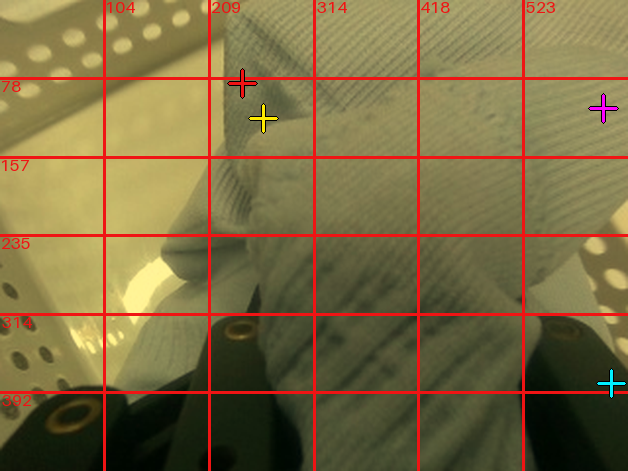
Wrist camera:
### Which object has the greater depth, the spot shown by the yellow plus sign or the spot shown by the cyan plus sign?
the spot shown by the yellow plus sign

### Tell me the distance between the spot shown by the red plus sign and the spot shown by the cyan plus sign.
86 mm

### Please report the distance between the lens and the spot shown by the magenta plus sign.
71 mm

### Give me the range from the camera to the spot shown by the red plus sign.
92 mm

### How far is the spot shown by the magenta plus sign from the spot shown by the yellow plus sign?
65 mm

